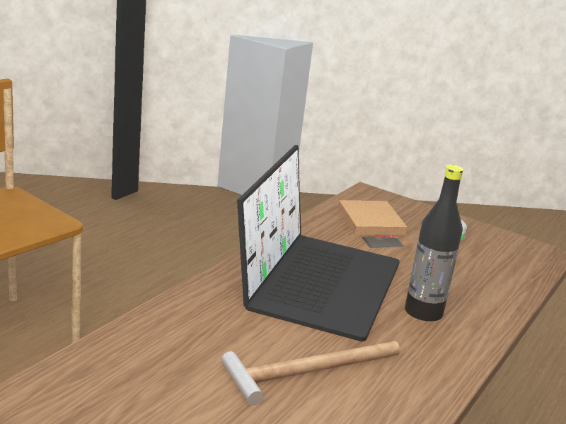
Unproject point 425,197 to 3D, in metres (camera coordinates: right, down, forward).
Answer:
(0.784, -0.080, 4.368)

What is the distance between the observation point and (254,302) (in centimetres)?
148.9

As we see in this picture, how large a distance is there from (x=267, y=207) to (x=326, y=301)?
0.700 ft

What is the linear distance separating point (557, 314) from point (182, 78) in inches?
82.06

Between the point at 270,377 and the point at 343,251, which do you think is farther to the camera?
the point at 343,251

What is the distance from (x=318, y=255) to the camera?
5.552 feet

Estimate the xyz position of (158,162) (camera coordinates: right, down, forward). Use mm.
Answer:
(-646, -260, 4135)

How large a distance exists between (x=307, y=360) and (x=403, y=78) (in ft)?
9.739

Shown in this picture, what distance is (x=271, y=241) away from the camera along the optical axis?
157.7 centimetres

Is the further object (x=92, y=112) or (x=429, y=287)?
(x=92, y=112)

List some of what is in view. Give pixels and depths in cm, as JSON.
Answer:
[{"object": "bottle", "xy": [436, 253], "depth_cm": 146.2}, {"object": "box", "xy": [371, 218], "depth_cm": 187.9}]

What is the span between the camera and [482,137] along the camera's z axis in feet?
13.945

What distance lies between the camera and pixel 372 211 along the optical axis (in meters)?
1.915

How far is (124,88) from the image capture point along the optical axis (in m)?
3.717

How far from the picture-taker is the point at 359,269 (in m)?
1.657

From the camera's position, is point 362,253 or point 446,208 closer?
point 446,208

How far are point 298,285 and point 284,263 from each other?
90 mm

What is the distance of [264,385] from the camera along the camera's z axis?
1279mm
